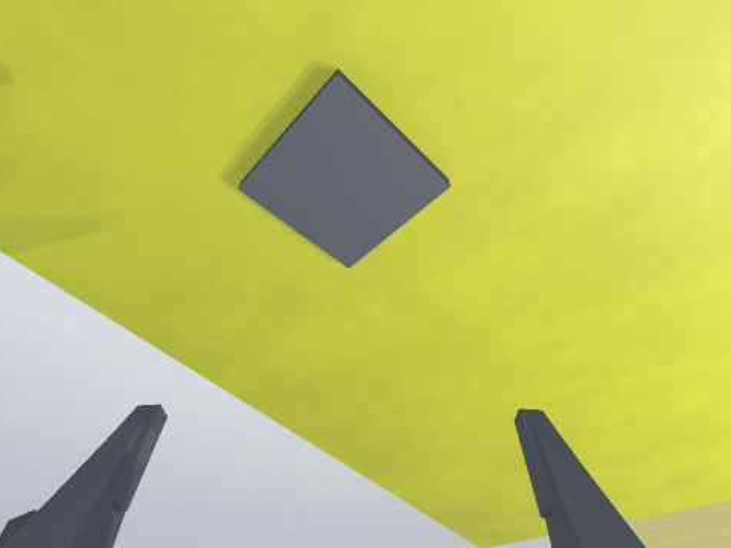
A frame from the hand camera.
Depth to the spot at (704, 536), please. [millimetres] 1417mm
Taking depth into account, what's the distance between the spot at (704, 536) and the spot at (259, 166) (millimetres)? 1947mm
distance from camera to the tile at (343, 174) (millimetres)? 211mm
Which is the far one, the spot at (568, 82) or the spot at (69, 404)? the spot at (69, 404)
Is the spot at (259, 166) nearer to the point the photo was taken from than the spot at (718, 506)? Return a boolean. true
